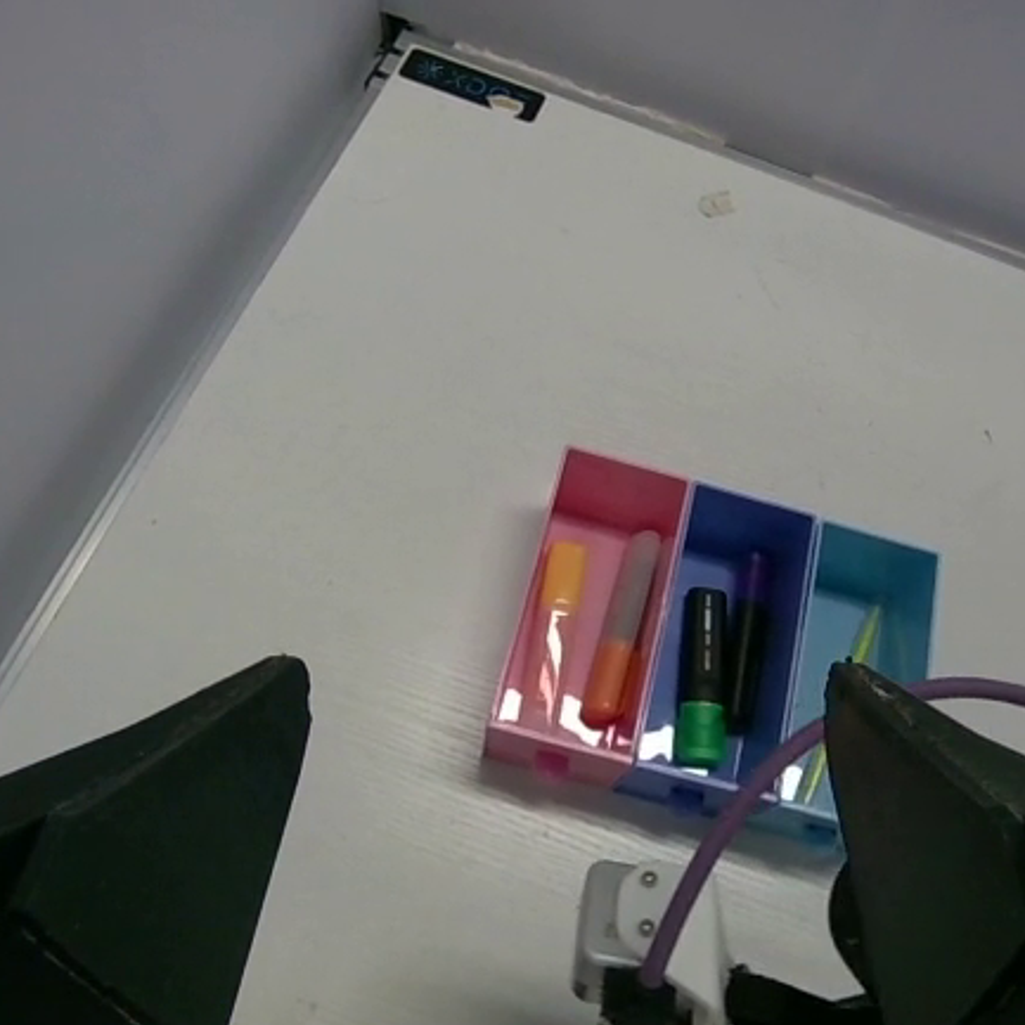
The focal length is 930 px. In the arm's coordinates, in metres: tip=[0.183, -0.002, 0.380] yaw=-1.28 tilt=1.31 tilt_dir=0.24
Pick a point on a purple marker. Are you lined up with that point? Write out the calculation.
Purple marker: pixel (746, 633)
Going straight down, the gripper lands at: (453, 893)
Gap right in the image: about 0.158 m
Gap up in the image: about 0.145 m
Image right, in the arm's axes = (cos(yaw), sin(yaw)) = (cos(-1.28), sin(-1.28)) = (0.287, -0.958)
Image up, in the arm's axes = (-sin(yaw), cos(yaw)) = (0.958, 0.287)
Move = gap right * image right + gap up * image up = 0.158 * (0.287, -0.958) + 0.145 * (0.958, 0.287) = (0.184, -0.110) m
Target = tip + move = (0.183, -0.002) + (0.184, -0.110) = (0.367, -0.112) m
Distance to move = sqrt(0.184^2 + (-0.110)^2) = 0.214 m
Lined up (within 0.02 m)? 0.214 >= 0.02, so no
